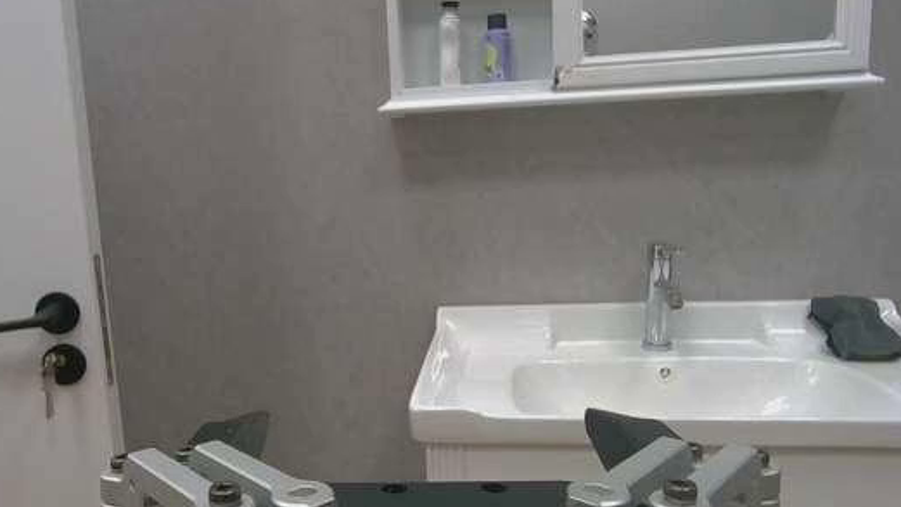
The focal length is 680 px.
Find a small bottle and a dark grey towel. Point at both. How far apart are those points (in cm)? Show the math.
Small bottle: at (497, 40), depth ≈ 114.4 cm
Dark grey towel: at (862, 336), depth ≈ 106.2 cm
Offset in the image plane ≈ 75.2 cm
Depth offset = 114.4 - 106.2 = 8.2 cm
Straight-line distance = √(offset in the image plane² + depth offset²) = √(75.2² + 8.2²) = 75.6 cm
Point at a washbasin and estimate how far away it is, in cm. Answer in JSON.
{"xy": [512, 374], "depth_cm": 109.7}
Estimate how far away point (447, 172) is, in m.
1.253
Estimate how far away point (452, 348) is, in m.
1.189
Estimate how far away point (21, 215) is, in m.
0.755
